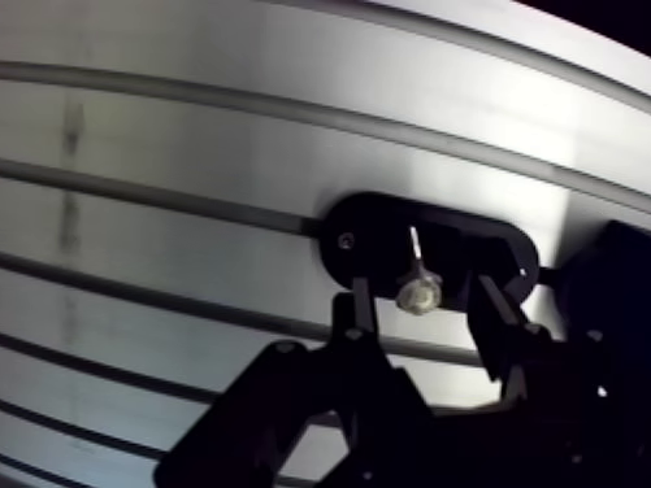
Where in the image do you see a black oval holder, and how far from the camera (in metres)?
[490, 253], 0.216 metres

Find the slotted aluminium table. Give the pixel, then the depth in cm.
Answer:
[177,142], 21.3 cm

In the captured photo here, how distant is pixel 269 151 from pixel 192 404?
138 mm

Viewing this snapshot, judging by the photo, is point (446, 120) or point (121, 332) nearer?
point (446, 120)

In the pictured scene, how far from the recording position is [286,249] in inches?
8.94

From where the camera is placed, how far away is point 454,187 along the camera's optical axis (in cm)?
22.0

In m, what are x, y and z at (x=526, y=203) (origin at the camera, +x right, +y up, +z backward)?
(0.095, 0.019, -0.222)

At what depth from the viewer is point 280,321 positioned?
0.792ft

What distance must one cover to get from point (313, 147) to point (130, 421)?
7.10 inches

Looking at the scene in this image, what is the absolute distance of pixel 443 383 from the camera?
247 mm

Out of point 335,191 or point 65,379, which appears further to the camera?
point 65,379

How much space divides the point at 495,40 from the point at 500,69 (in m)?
0.015

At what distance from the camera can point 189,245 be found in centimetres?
22.6

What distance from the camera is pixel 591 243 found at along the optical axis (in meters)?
0.226

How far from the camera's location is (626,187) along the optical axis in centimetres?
21.9

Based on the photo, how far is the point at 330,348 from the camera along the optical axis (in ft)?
0.437

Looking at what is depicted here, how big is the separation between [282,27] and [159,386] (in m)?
0.191

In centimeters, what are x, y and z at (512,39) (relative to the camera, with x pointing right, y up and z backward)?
(8.4, 9.3, -20.1)
